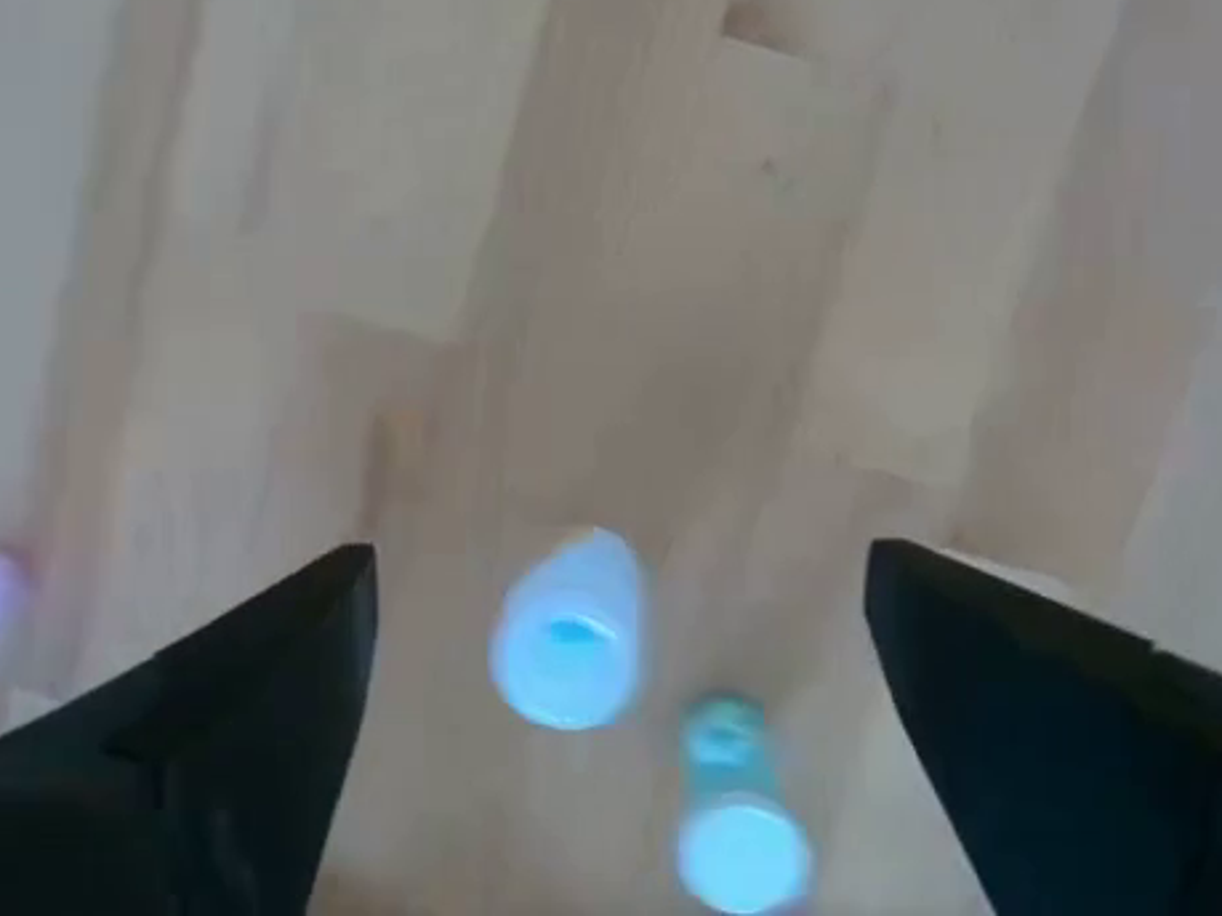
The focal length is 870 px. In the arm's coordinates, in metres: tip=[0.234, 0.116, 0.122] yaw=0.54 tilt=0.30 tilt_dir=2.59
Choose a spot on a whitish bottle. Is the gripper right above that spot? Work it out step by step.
Whitish bottle: pixel (571, 632)
Spot straight below the gripper: (656, 449)
Offset right in the picture: about -0.016 m
Offset up in the picture: about -0.033 m
Picture right, in the arm's axes = (cos(yaw), sin(yaw)) = (cos(0.54), sin(0.54)) = (0.858, 0.514)
Picture up, in the arm's axes = (-sin(yaw), cos(yaw)) = (-0.514, 0.858)
Move = offset right * picture right + offset up * picture up = -0.016 * (0.858, 0.514) + (-0.033) * (-0.514, 0.858) = (0.003, -0.037) m
New position = tip + move = (0.234, 0.116) + (0.003, -0.037) = (0.237, 0.079) m
Length of the move = sqrt(0.003^2 + (-0.037)^2) = 0.037 m
Lined up (within 0.02 m)? 0.037 >= 0.02, so no
